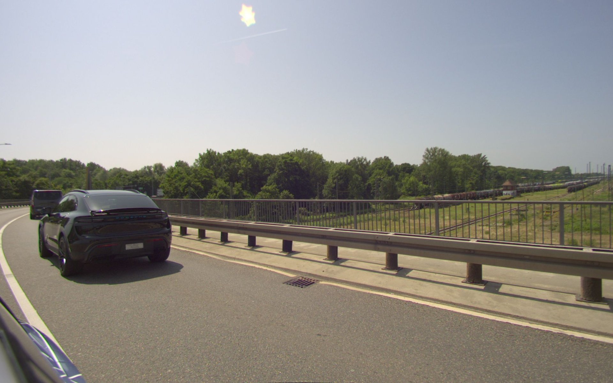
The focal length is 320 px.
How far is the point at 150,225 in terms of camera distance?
17.8ft

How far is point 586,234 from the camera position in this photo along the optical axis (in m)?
53.3

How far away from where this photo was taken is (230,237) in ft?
33.1

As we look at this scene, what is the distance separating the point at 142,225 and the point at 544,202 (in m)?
7.53

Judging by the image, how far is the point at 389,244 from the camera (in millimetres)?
53692

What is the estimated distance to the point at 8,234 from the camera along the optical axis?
1336 centimetres

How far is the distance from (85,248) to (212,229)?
3255mm

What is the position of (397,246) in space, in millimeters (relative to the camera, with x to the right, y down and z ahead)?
(16024, 9016, 53059)

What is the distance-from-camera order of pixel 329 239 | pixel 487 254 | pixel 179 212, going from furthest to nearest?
pixel 329 239 > pixel 487 254 > pixel 179 212

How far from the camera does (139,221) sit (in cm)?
522

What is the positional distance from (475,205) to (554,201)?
1.38 metres

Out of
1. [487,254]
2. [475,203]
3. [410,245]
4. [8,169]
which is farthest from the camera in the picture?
[8,169]

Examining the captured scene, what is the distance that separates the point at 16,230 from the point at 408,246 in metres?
47.5

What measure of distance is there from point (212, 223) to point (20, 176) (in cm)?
8018

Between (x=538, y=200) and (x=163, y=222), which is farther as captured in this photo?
(x=538, y=200)

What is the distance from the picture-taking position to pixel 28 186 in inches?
2548

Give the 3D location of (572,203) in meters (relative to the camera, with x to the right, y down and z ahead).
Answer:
(5.14, 0.23, 6.04)

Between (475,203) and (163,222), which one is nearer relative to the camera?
(163,222)

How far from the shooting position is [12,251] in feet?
29.8

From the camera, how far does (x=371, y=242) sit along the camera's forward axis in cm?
5515

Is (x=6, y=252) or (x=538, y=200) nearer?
(x=538, y=200)

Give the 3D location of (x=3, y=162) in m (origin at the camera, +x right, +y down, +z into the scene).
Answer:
(-60.57, -5.43, 64.60)

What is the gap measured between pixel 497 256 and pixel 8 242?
1881 inches
